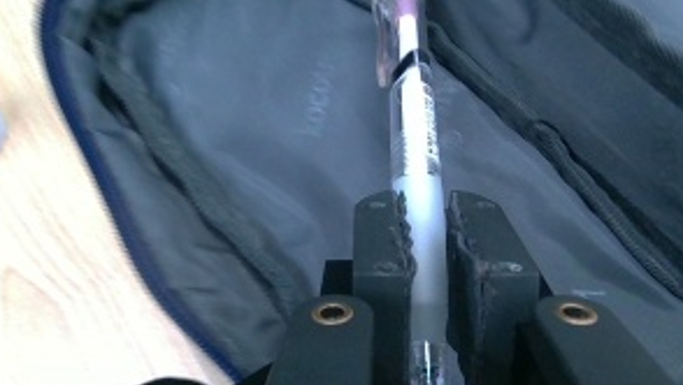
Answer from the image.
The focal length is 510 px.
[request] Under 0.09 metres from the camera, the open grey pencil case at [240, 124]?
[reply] no
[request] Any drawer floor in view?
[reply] no
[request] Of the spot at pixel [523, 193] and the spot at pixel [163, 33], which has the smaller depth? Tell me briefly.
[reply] Going with the spot at pixel [523, 193].
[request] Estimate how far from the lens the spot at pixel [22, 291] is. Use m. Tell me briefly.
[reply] Roughly 0.167 metres.
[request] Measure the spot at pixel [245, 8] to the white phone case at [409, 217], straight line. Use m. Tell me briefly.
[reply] I can't find the white phone case in this picture.
